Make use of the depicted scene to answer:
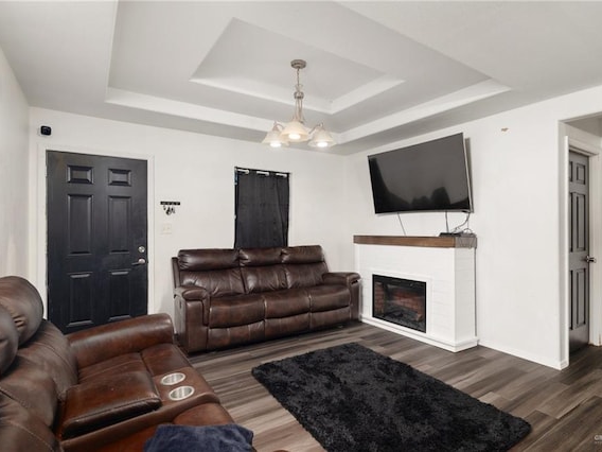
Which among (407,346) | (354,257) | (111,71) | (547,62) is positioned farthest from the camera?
(354,257)

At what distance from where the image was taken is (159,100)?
353 cm

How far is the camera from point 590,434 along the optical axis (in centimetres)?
198

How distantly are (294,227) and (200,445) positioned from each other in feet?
12.8

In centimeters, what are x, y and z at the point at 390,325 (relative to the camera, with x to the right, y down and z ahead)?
(109, 121, 412)

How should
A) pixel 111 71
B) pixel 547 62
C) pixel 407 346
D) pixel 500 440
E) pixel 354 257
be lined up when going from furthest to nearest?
1. pixel 354 257
2. pixel 407 346
3. pixel 111 71
4. pixel 547 62
5. pixel 500 440

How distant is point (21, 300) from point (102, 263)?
7.52ft

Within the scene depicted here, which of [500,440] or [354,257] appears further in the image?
[354,257]

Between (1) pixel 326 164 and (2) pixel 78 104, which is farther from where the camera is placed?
(1) pixel 326 164

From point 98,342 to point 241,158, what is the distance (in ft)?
9.40

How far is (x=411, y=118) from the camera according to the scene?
371cm

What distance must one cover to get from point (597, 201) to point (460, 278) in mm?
1669

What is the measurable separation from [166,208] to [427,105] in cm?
313

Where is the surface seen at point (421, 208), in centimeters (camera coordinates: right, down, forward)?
(143, -21, 400)

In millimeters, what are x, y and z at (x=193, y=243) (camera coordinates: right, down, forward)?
(-1310, 214, 4250)

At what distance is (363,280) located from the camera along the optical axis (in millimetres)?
4627

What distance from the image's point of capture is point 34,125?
3443mm

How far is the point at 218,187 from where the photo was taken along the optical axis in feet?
14.4

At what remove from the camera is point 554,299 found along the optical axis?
2.95 metres

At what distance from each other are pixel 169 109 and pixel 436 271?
10.7 ft

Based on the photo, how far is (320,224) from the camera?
5.20 metres

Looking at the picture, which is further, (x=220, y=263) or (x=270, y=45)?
(x=220, y=263)

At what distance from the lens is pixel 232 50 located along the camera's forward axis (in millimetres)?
2712
